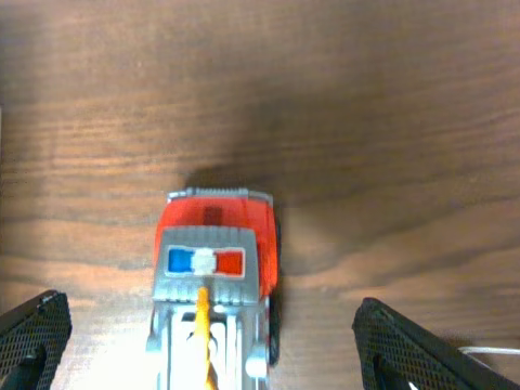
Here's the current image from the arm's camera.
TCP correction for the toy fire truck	0.00 m to the right, then 0.03 m down
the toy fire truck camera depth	0.13 m
